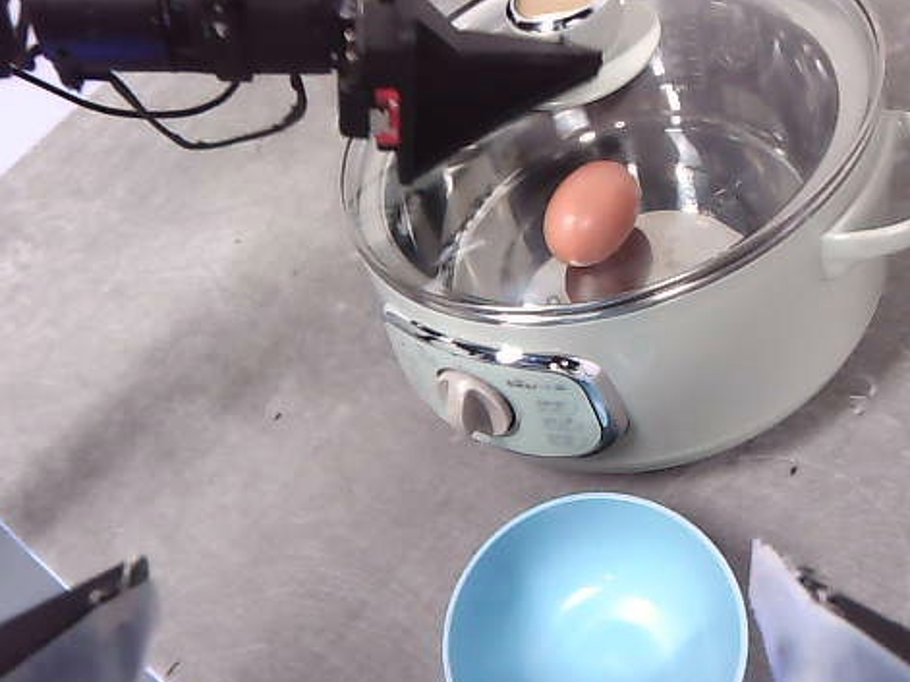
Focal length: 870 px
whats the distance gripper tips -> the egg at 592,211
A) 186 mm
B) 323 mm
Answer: B) 323 mm
